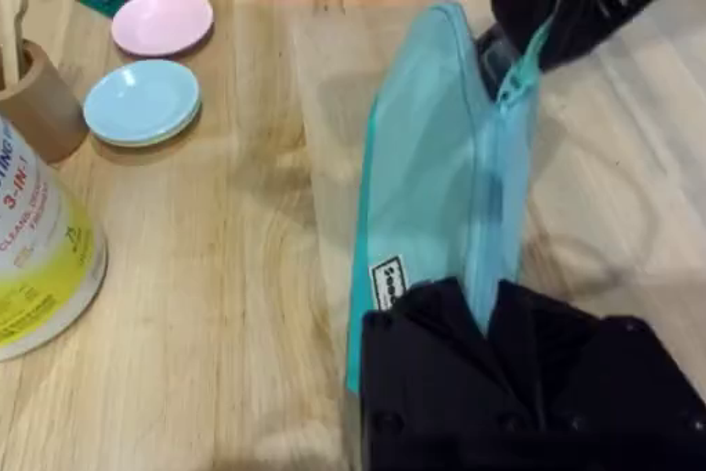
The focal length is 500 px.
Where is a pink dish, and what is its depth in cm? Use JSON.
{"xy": [165, 24], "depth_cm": 40.1}
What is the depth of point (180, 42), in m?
0.387
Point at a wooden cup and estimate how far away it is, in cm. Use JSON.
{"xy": [32, 97], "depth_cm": 30.4}
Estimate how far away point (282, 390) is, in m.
0.261
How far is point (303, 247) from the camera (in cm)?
30.3
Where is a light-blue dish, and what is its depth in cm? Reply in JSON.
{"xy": [142, 100], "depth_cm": 35.4}
